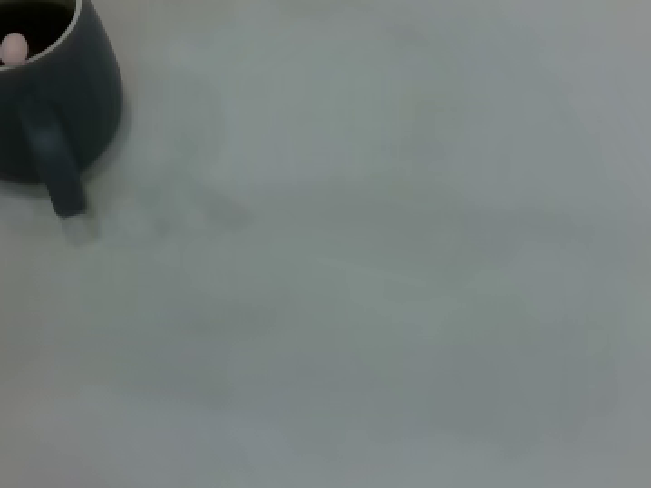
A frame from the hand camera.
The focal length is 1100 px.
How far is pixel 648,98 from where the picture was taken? 60.6 cm.
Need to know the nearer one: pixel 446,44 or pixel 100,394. Pixel 100,394.
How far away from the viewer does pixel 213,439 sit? 49.8 cm.
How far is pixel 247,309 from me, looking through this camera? 53.4 cm.
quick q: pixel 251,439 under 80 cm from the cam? Yep.
